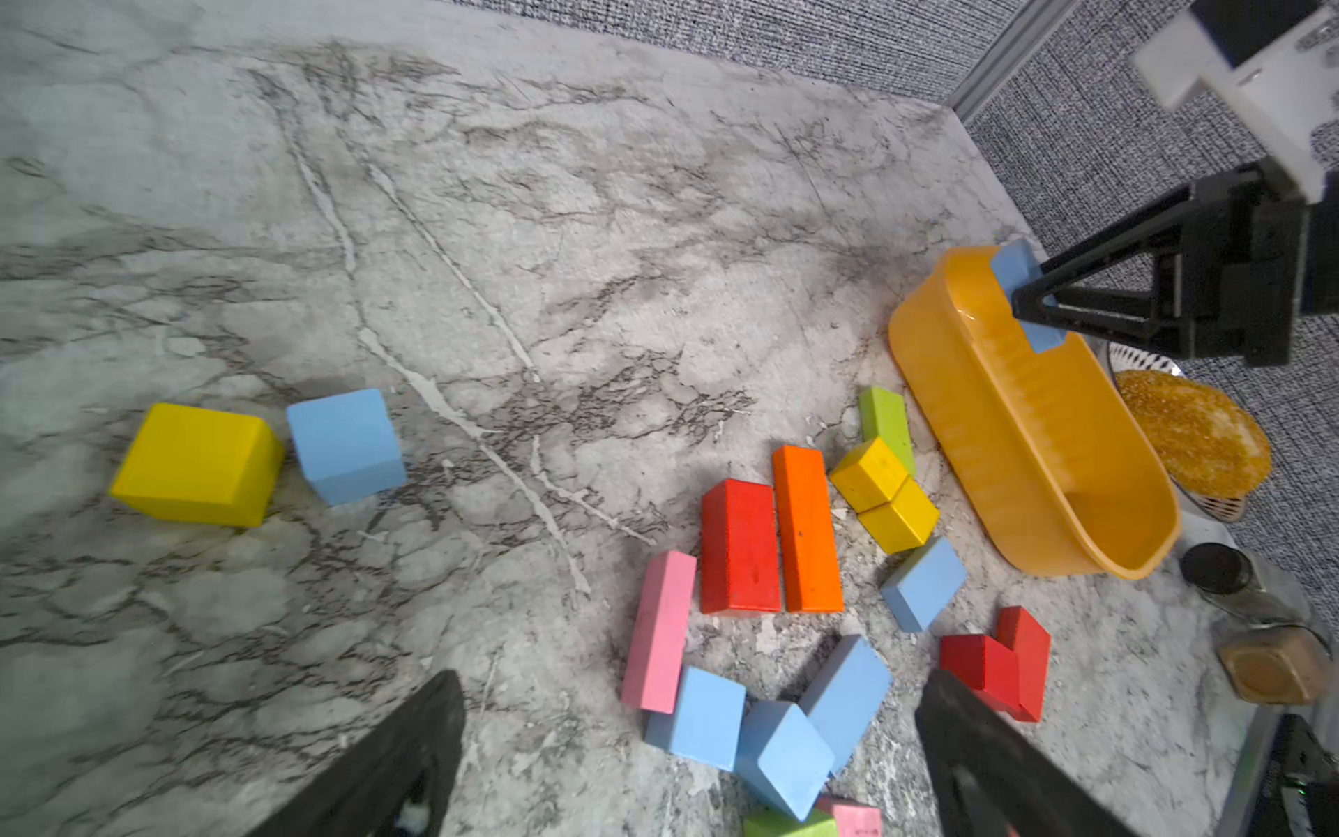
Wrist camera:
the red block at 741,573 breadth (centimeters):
3.6
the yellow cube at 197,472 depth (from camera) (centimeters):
14.9
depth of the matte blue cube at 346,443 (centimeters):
16.9
